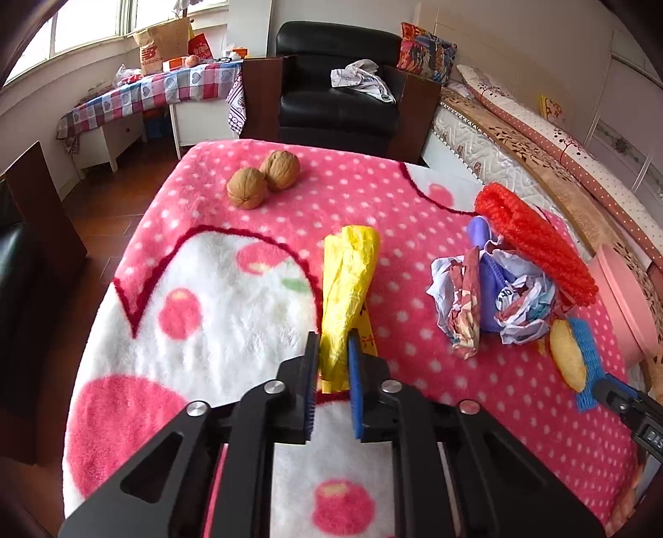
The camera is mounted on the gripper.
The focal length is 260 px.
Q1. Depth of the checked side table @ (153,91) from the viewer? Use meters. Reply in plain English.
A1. From where the picture was taken, the checked side table @ (153,91) is about 0.759 meters away.

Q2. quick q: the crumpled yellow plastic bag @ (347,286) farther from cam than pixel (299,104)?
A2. No.

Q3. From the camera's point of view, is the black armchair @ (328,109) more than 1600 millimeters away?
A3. No.

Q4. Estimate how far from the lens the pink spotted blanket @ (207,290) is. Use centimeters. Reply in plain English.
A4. From the viewpoint of this photo, the pink spotted blanket @ (207,290) is 14.0 centimeters away.

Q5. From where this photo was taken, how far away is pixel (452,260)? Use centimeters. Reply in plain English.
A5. From where the picture was taken, pixel (452,260) is about 16.7 centimeters away.

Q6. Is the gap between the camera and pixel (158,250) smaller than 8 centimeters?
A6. No.

